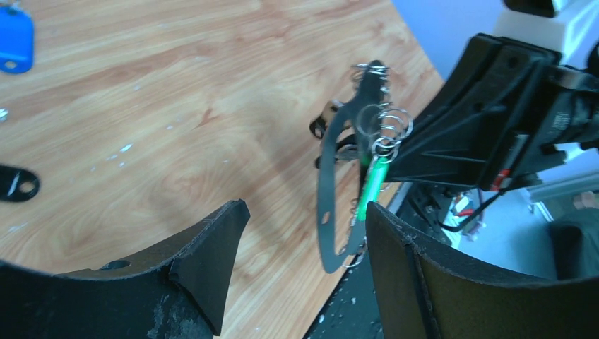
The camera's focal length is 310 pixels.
Prompt: left or right for the blue-tagged key
Response: left

Prompt: Approach-axis distance from fingertips to the blue-tagged key, please. (in cm)
Response: approximately 11.7 cm

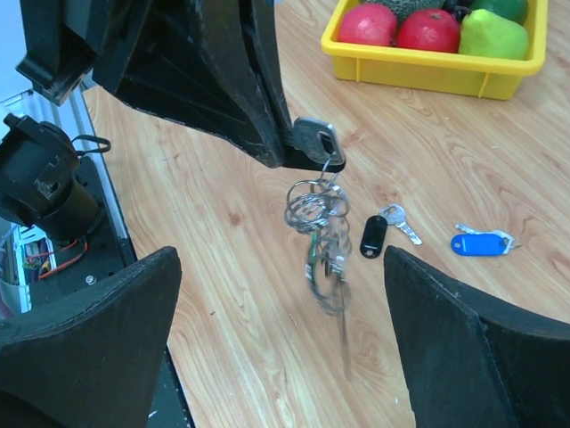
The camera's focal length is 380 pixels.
Prompt: left or right for the blue tag
Response: right

Prompt: Approach-axis distance from fingertips to the key located at <393, 213>, please. (in cm)
Response: approximately 17.4 cm

